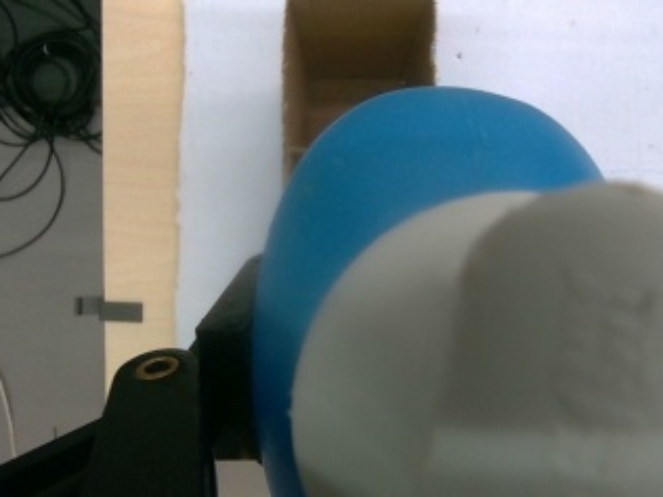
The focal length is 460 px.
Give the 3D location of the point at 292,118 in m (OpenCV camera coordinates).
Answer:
(-0.027, -0.094, 0.332)

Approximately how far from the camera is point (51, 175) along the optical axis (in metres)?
1.17

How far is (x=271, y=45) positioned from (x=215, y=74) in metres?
0.07

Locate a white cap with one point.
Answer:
(557, 344)

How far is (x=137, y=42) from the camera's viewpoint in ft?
1.61

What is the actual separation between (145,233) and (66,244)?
81.9 cm

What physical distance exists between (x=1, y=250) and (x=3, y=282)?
0.256 ft

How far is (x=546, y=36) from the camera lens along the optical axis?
44.4cm

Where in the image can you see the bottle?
[420, 177]

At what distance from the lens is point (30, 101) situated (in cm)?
113.4

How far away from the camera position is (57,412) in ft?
3.91

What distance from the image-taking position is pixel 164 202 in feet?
1.62

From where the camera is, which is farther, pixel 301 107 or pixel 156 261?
pixel 156 261

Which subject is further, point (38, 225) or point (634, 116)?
point (38, 225)

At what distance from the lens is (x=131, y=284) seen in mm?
500

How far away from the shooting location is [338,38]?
0.36 metres

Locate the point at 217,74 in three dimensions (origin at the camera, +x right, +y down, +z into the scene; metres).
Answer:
(-0.115, -0.178, 0.476)

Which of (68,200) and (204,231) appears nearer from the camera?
(204,231)

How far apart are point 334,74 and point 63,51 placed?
38.34 inches
